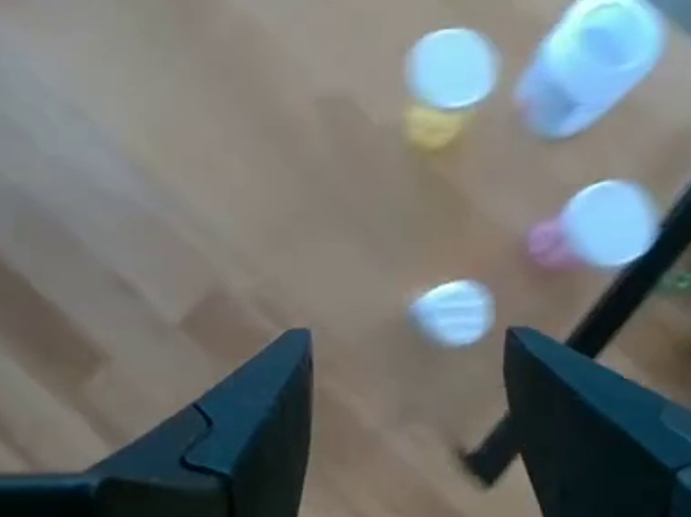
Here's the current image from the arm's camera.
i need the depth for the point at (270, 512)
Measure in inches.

2.9 inches

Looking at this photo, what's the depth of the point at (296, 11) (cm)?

25.2 centimetres

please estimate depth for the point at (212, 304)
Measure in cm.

39.2 centimetres

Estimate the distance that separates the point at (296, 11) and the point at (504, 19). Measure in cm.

8.9 centimetres

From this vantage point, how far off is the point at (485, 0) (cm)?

25.0 centimetres

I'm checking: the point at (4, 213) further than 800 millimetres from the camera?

no

